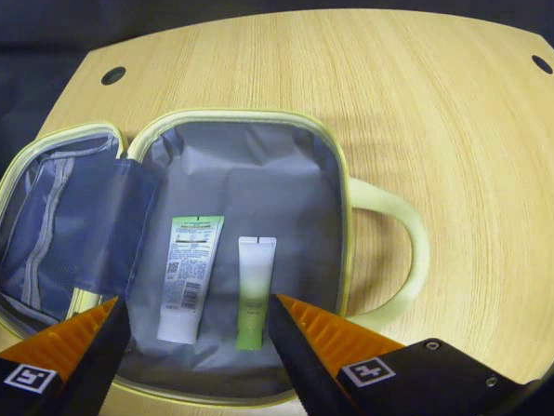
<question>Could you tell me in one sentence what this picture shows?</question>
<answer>An open case with a grey lining and a pale yellow-green trim and handle lies on a wood-grain table with two tubes inside it, while a gripper with orange and black fingers reaches in from the bottom of the view.</answer>
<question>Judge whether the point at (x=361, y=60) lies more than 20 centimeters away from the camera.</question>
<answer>yes</answer>
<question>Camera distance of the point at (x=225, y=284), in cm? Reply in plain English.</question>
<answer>It's about 27.6 centimeters away.</answer>
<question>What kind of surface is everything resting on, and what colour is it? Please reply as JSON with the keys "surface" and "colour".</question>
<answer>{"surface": "wood-grain table", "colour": "light brown"}</answer>
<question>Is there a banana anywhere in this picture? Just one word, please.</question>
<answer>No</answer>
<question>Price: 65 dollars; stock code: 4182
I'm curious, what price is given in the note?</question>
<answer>65 dollars</answer>
